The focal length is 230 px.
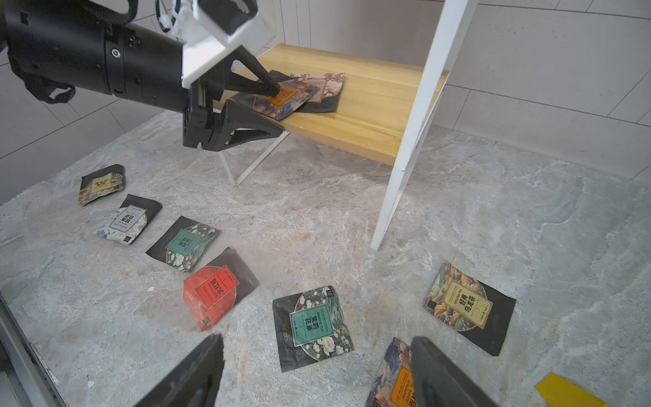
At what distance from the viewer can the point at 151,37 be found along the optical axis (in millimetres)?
189

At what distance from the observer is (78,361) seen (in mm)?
286

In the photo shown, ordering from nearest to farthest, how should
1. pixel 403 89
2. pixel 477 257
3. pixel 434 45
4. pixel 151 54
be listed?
pixel 434 45
pixel 151 54
pixel 403 89
pixel 477 257

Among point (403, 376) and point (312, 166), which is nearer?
point (403, 376)

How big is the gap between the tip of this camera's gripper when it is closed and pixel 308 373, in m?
0.207

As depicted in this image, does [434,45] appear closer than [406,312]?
Yes

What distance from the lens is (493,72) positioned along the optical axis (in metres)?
0.429

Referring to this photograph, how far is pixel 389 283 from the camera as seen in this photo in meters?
0.320

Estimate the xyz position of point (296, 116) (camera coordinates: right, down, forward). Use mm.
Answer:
(-24, -112, 276)

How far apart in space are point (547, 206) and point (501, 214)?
0.259ft

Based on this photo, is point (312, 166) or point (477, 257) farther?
point (312, 166)

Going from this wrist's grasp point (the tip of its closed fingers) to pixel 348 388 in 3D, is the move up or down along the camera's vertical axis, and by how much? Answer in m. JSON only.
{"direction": "down", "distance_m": 0.128}

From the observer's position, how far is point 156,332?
0.987 ft

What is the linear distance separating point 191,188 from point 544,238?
61.0 cm

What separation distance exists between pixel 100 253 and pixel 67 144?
377 millimetres

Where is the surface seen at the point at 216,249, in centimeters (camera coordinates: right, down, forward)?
(-16.0, 5.1, 37.1)

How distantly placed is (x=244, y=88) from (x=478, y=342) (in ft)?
1.304

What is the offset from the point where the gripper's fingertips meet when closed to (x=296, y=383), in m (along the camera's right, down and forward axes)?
(-0.022, 0.126, 0.164)

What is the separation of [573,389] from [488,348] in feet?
0.236

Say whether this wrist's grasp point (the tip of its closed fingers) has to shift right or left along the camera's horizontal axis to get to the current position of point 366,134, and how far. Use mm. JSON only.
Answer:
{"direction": "right", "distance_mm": 54}

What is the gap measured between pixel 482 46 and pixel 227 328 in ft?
2.001

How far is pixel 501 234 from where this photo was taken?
35.3 centimetres

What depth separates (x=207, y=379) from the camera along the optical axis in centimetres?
7.9

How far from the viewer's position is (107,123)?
611mm

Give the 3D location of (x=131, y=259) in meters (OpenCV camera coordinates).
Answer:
(-0.299, 0.066, 0.371)

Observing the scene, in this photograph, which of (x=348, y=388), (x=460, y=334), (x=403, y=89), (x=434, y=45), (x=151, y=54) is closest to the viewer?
(x=434, y=45)

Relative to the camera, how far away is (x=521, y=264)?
32.3cm
